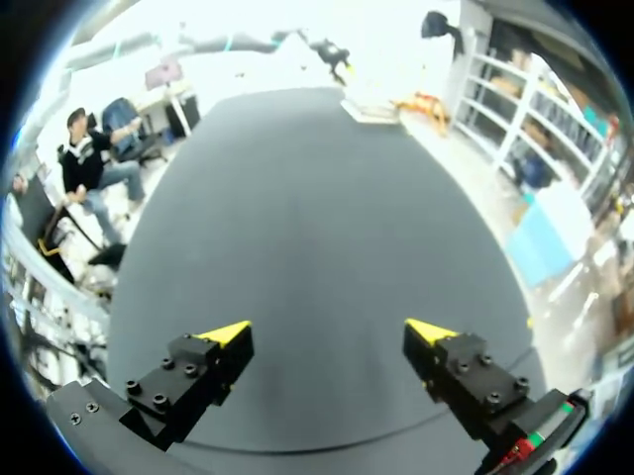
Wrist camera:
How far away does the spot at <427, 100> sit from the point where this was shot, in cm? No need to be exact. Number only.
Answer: 243
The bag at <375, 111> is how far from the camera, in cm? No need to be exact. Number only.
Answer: 54
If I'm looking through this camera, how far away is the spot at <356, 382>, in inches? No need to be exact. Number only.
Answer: 7
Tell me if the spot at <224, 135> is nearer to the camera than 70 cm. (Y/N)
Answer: Y
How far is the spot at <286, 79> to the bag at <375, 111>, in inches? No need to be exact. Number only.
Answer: 89
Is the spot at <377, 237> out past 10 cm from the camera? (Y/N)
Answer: Y
